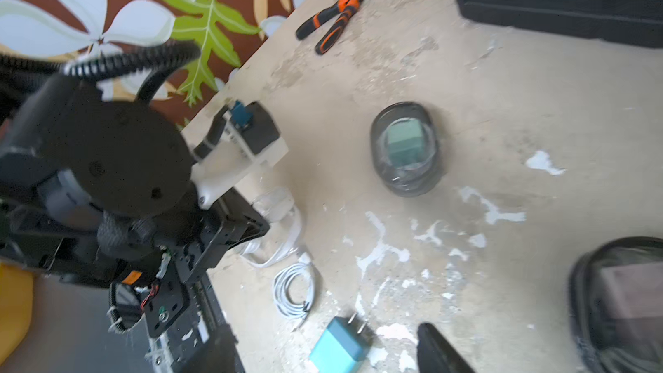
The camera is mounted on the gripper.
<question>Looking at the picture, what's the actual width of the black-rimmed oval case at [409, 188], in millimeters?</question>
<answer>I'd say 74mm.</answer>
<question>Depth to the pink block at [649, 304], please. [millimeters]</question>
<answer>The camera is 188mm from the pink block at [649, 304].</answer>
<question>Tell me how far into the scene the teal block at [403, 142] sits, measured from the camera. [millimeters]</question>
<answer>About 319mm.</answer>
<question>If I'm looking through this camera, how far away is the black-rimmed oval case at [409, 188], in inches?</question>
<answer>12.3in or so.</answer>
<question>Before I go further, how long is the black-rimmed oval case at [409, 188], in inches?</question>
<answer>About 4.2in.</answer>
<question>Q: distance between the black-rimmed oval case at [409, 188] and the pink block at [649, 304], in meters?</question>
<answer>Somewhere around 0.189m.</answer>
